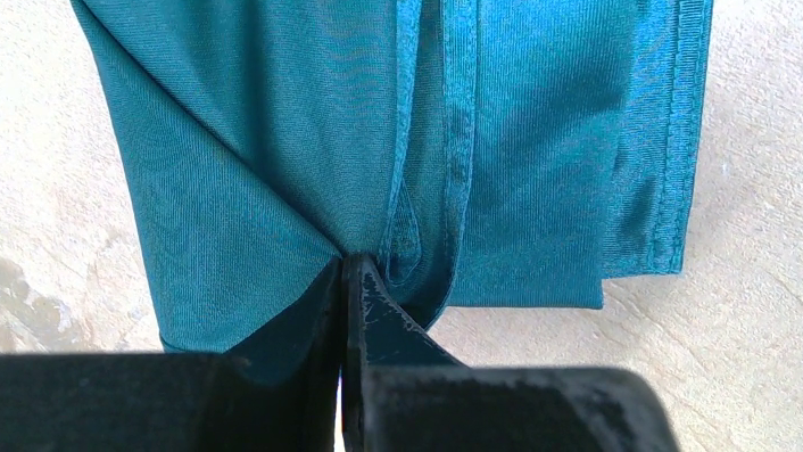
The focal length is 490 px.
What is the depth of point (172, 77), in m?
0.127
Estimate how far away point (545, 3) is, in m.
0.114
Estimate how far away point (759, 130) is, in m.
0.121
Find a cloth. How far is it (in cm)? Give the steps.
Pixel: (404, 76)
Edge pixels: (114, 128), (698, 128)
Size in pixels = 698 - 114 = 584 px
Physical size ≈ 15.2 cm
Depth = focal length × physical size / size in pixels = 490 × 15.2 / 584 = 12.8 cm
